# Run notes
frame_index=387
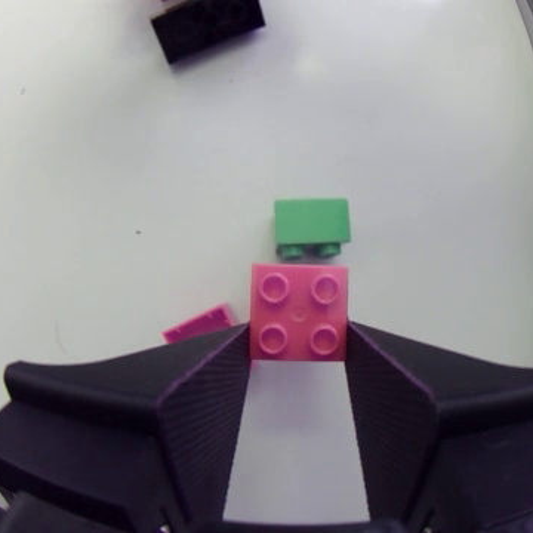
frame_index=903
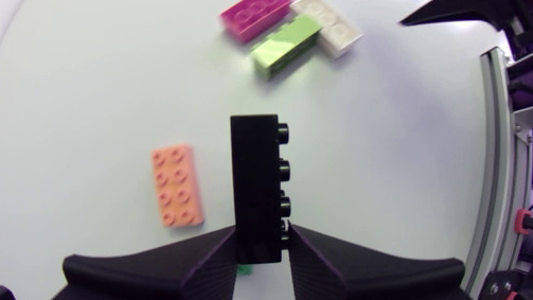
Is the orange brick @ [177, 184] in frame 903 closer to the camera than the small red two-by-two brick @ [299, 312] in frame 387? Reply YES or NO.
NO.
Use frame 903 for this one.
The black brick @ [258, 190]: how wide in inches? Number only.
0.9
